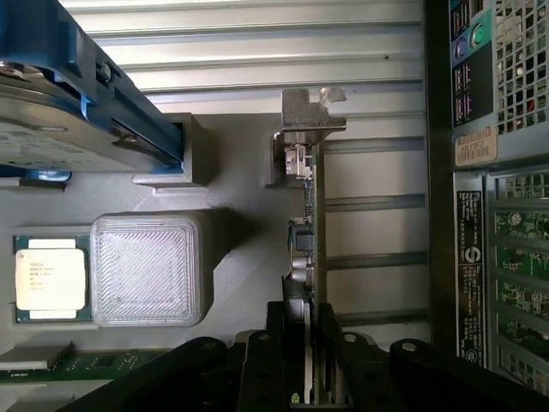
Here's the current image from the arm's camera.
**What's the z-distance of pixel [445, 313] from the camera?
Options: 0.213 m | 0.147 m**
0.213 m

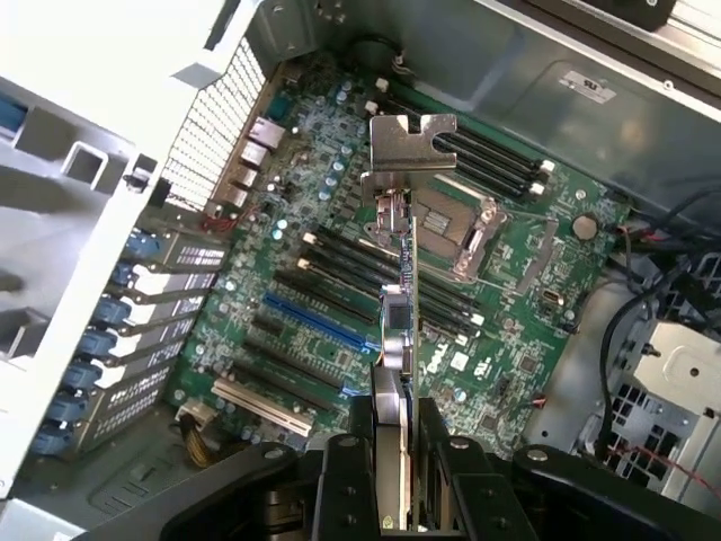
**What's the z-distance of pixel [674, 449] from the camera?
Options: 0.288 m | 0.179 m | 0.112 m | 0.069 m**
0.288 m

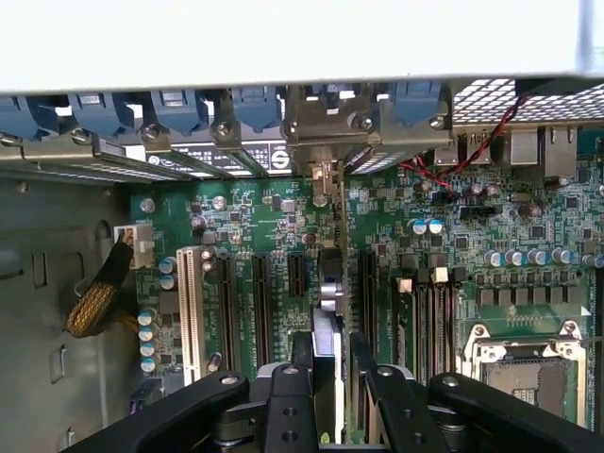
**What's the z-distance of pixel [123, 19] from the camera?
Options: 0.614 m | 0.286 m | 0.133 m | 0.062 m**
0.062 m

